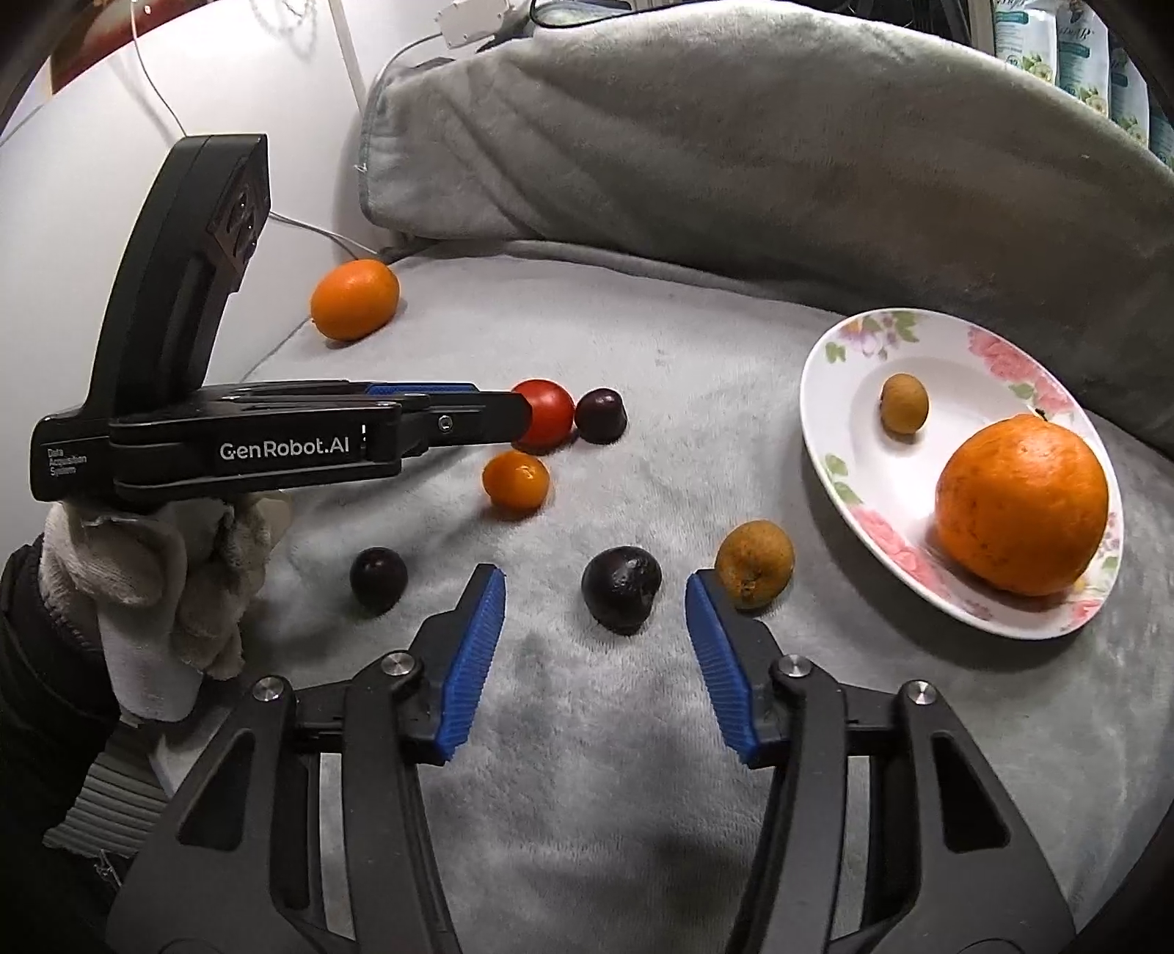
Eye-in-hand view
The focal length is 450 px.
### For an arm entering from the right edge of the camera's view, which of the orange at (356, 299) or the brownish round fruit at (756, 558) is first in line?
the brownish round fruit

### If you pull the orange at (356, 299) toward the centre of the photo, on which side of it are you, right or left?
right

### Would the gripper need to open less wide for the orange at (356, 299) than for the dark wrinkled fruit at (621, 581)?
no

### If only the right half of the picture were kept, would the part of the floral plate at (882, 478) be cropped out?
no

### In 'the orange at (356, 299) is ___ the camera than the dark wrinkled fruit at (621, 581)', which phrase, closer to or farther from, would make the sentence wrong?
closer to

